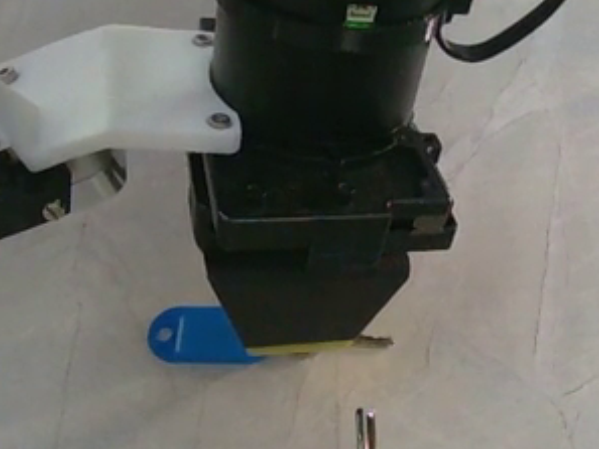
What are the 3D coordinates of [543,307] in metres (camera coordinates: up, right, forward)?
(-0.031, 0.092, 0.292)

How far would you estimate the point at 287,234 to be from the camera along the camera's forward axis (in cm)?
18.9

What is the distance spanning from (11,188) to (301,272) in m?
0.078

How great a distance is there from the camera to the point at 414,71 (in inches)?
7.55

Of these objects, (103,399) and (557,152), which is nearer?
(103,399)

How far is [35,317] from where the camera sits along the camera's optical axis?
312 mm

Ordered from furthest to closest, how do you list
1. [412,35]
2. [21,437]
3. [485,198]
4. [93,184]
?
1. [485,198]
2. [21,437]
3. [93,184]
4. [412,35]

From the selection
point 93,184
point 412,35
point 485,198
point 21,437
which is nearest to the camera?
point 412,35

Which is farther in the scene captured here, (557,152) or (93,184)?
(557,152)

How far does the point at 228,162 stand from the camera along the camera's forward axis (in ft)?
0.645

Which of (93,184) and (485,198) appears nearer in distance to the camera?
(93,184)

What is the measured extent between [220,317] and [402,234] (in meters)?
0.117

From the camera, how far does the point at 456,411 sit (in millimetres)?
275

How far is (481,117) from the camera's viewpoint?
13.39 inches

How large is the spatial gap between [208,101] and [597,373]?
0.172 m

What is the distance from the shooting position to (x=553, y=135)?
13.06 inches

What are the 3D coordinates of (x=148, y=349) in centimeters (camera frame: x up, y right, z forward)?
(-4.6, -5.6, 30.0)

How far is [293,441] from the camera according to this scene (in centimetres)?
27.6

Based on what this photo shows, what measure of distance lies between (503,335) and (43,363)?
6.71 inches

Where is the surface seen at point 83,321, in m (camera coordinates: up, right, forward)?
(-0.037, -0.082, 0.309)

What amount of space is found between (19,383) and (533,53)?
0.257 metres

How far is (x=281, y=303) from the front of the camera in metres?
0.228
